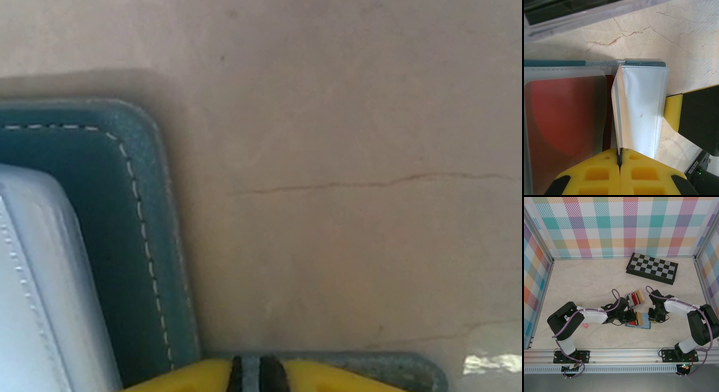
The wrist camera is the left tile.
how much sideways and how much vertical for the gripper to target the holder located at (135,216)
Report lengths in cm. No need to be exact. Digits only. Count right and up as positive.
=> (-2, +3)
